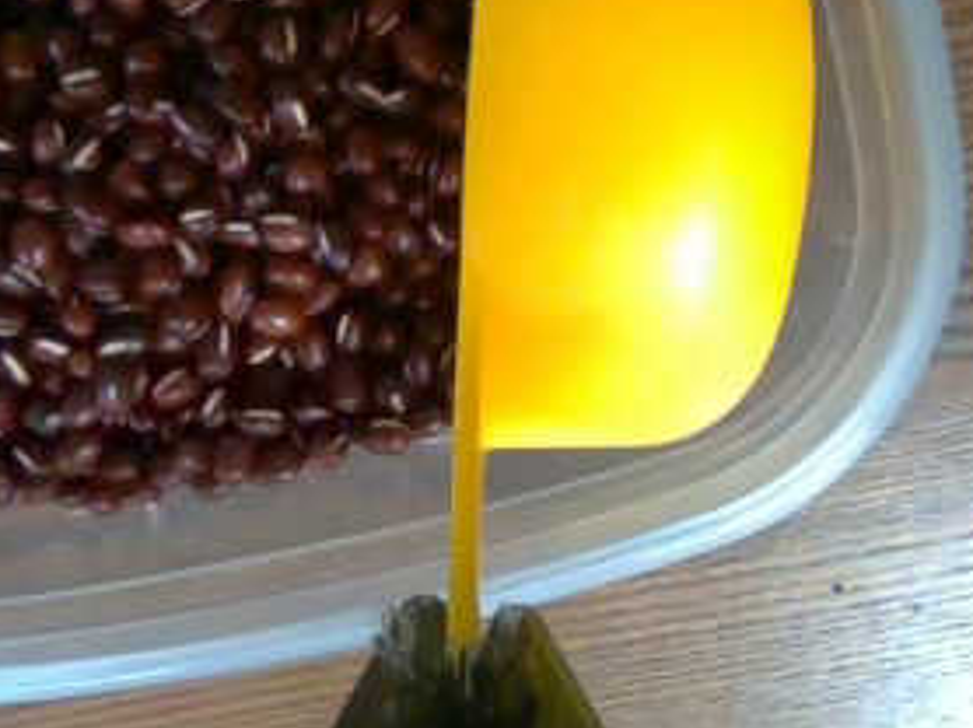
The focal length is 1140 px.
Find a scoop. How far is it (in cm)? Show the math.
Position in the image: (638, 134)
Edge pixels: (464, 230), (796, 249)
Size in the image = √((796 − 464)² + (249 − 230)²) = 333 px
True size ≈ 3.3 cm
Depth = focal length × true size ÷ size in the image = 1140 × 3.3 ÷ 333 = 11.3 cm
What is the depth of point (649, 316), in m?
0.105
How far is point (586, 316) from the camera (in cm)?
10.5
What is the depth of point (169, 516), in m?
0.207
